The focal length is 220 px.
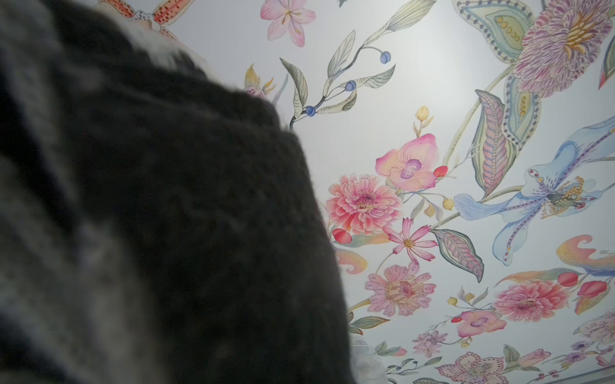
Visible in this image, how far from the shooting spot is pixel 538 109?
274 millimetres

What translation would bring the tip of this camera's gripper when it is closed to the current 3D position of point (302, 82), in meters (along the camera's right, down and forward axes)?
(-0.003, -0.175, 0.176)

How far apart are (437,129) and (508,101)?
8.6cm

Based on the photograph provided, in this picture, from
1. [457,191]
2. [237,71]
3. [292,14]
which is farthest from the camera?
[457,191]

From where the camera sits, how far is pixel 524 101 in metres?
0.271

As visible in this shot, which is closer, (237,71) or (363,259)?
(237,71)

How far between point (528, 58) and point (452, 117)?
0.092m

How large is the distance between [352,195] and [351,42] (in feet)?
0.642

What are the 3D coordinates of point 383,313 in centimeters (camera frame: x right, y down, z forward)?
(17.3, 25.9, 47.5)

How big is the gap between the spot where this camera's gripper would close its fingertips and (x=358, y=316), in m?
0.462

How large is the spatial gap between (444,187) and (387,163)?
10.2 cm

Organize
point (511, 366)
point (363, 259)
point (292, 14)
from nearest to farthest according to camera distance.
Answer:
point (292, 14)
point (363, 259)
point (511, 366)

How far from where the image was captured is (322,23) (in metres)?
0.243

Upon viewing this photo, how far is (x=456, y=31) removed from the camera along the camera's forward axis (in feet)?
0.793

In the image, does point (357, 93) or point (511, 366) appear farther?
point (511, 366)

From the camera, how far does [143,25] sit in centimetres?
24.9

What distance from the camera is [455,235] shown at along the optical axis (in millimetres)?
371

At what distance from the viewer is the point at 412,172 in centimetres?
32.3

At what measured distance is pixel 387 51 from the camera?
0.253 metres

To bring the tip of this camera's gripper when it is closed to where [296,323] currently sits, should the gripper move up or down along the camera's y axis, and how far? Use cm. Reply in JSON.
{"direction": "up", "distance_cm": 2.1}

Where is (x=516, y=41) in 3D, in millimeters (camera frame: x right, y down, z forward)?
(239, -155, 243)

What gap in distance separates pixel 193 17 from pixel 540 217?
56.2 cm

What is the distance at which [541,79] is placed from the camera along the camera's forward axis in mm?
259

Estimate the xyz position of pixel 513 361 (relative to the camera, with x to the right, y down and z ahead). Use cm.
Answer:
(50.1, 39.2, 51.8)

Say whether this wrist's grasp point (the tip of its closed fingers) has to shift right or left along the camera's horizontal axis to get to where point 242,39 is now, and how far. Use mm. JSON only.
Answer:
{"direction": "left", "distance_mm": 73}

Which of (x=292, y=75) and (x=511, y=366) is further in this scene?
(x=511, y=366)

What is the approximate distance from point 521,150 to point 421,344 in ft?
1.502
